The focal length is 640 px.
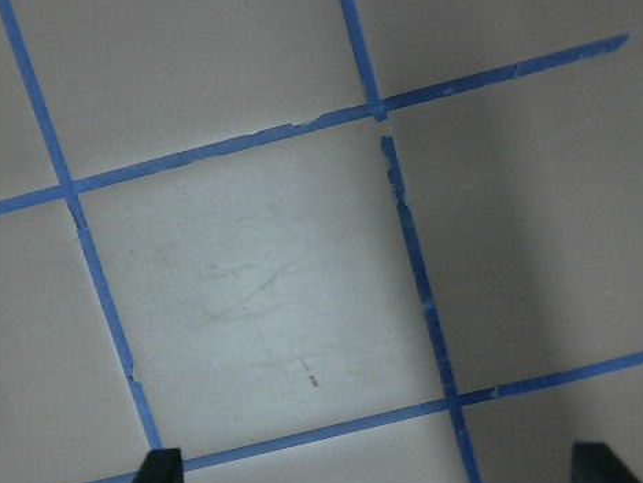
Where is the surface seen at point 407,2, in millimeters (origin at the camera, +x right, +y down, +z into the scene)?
(61, -170, 449)

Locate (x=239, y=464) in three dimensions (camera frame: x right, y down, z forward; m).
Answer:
(-0.067, 0.182, 0.523)

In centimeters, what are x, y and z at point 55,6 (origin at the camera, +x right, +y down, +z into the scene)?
(-19.1, -16.9, 45.5)

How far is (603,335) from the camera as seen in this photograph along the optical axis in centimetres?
49.4

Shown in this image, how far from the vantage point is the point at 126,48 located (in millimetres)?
460

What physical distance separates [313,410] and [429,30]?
30.4 centimetres

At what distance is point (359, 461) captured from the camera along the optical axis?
52.0 cm

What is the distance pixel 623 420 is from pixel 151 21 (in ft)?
1.556

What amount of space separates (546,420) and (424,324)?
0.417ft

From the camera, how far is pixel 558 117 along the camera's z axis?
0.462 meters

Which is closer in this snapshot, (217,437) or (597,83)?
(597,83)

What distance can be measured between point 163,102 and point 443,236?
231 millimetres

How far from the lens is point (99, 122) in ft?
1.544

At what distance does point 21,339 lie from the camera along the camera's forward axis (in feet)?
1.659

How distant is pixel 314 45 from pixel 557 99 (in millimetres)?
180

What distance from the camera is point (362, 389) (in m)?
0.508

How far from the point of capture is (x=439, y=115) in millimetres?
464

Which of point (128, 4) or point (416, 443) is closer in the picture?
point (128, 4)

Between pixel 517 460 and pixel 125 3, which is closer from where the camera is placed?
pixel 125 3

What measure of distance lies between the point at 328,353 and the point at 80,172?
9.25 inches

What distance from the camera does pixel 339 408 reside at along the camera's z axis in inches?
20.13
